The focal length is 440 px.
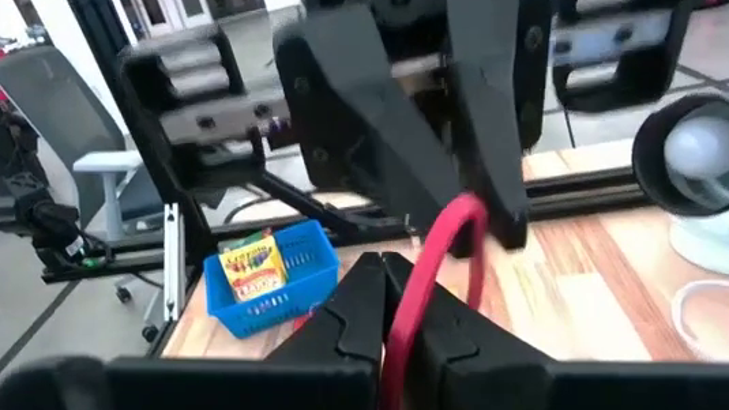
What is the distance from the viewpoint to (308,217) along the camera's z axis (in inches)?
23.48

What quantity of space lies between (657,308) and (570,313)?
77 mm

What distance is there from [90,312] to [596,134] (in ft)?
8.95

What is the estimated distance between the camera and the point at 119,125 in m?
1.93

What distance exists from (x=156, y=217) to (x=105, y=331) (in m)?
0.65

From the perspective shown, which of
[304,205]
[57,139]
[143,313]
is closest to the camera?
[304,205]

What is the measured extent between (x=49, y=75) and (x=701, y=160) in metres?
1.98

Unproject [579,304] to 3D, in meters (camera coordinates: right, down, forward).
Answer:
(0.217, 0.100, 0.461)

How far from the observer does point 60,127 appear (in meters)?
1.52

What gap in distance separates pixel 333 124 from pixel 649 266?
18.77 inches

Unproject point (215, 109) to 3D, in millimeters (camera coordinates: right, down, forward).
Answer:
(-51, -33, 148)

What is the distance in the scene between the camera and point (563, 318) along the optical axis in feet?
1.48

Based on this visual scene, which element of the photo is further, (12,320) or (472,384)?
(12,320)

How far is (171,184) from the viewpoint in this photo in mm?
565

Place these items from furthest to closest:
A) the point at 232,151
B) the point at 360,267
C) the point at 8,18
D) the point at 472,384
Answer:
the point at 8,18 > the point at 232,151 > the point at 360,267 > the point at 472,384

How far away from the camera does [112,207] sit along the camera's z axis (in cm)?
151.3

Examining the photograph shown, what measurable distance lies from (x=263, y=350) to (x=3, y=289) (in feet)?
8.62

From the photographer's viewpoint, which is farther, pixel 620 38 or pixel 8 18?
pixel 8 18

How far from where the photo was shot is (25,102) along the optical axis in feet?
4.60

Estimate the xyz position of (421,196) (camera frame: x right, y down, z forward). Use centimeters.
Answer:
(1.2, -0.2, 9.8)

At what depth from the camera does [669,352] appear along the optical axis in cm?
39.9

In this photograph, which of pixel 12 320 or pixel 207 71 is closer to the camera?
pixel 207 71

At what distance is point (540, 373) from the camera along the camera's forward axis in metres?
0.04
